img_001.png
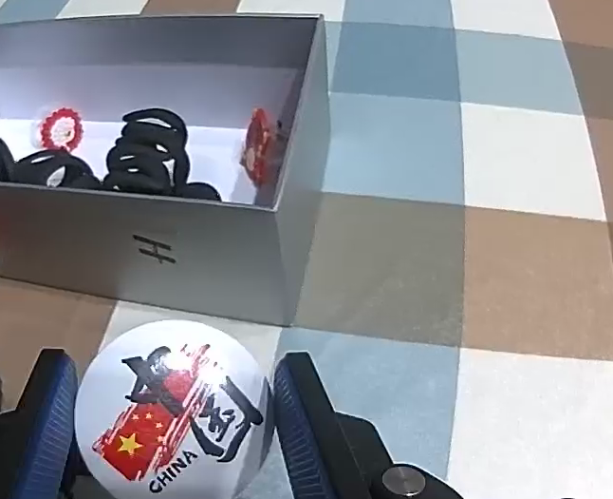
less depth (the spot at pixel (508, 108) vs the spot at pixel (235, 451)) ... the spot at pixel (235, 451)
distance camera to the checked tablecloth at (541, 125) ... 25.4 cm
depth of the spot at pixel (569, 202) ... 22.8 cm
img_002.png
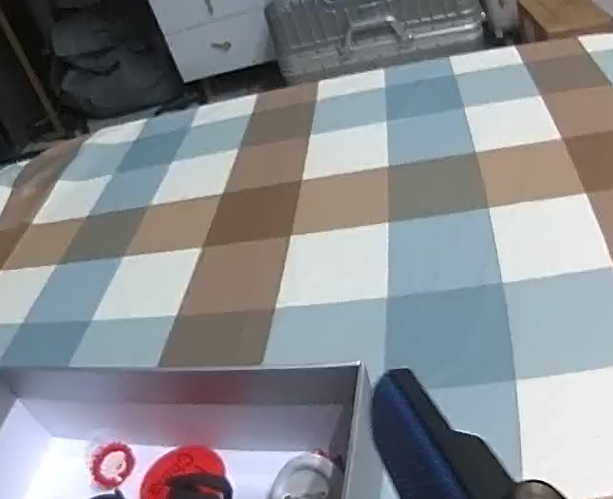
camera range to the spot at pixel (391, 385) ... 10.8 cm
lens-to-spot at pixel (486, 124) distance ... 40.9 cm
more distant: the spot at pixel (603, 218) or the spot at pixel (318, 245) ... the spot at pixel (318, 245)
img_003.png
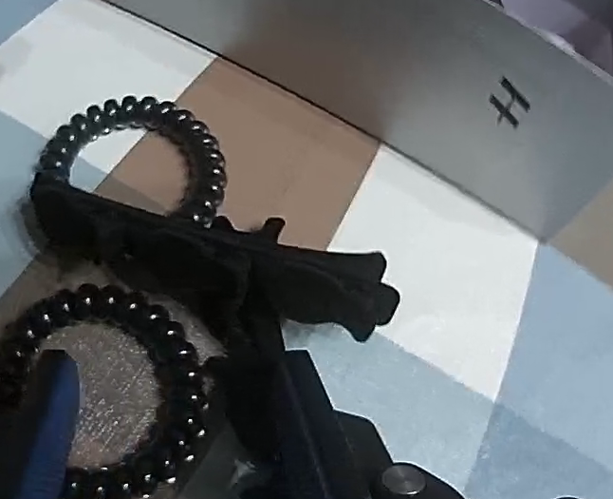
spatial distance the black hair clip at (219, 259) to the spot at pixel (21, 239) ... 5.3 cm
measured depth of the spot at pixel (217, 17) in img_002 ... 146.5 cm
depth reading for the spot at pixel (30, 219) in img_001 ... 17.7 cm
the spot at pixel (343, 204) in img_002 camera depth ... 38.4 cm
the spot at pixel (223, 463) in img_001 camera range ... 11.4 cm
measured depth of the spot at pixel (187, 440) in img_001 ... 11.3 cm
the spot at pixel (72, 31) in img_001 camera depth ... 22.4 cm
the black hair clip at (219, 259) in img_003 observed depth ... 13.3 cm
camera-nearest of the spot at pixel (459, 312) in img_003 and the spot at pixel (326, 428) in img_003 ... the spot at pixel (326, 428) in img_003
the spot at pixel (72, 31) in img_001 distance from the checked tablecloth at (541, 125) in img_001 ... 21.6 cm
